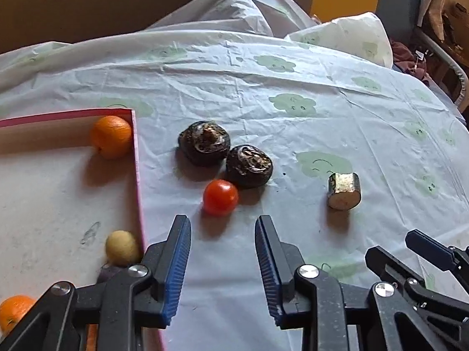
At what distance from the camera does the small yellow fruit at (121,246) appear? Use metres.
0.157
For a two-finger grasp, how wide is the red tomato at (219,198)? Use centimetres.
2.8
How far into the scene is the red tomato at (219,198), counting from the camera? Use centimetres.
20.1
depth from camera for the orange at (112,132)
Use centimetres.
20.4
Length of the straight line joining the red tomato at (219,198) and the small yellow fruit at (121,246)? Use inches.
3.3
